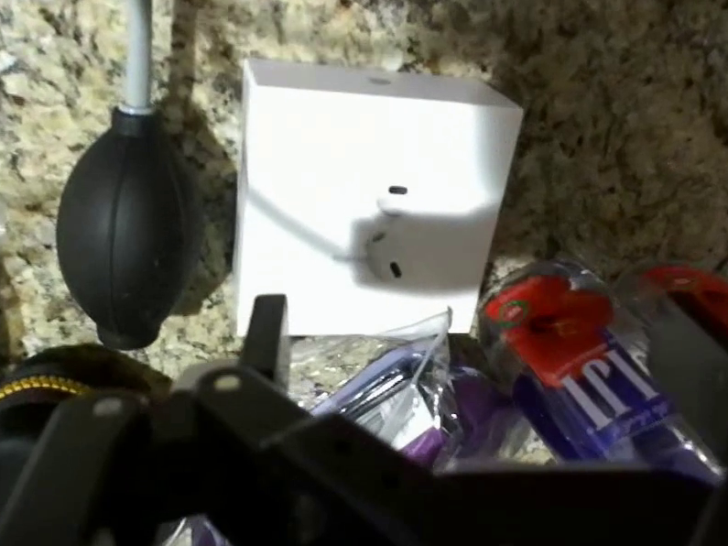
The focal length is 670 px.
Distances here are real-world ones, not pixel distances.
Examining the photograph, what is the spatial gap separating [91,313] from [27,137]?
0.238 ft

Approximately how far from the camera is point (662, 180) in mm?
339

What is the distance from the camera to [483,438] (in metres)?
0.337

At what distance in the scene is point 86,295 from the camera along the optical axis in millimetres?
250

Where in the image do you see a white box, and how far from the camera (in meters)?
(364, 189), 0.248 meters

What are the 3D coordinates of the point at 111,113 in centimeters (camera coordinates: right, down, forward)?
(-9.9, -6.3, 25.9)

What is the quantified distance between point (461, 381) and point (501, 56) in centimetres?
15.4

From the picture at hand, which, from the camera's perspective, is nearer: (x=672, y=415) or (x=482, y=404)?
(x=672, y=415)

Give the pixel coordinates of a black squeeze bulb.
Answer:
(125,225)

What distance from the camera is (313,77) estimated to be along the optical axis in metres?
0.246

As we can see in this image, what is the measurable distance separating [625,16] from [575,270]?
11.9 cm

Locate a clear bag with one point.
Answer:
(400, 399)

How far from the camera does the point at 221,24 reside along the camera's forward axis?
253 mm

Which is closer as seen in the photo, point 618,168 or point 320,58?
point 320,58

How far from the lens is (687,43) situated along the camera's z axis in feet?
1.003

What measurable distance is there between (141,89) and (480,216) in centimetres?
13.6

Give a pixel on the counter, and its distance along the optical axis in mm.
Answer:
(630,41), 298 mm

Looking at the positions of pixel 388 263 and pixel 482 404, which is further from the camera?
pixel 482 404

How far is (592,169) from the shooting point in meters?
0.326

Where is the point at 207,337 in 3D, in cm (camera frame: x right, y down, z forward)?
(-7.5, 3.1, 32.0)

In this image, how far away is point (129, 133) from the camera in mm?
233
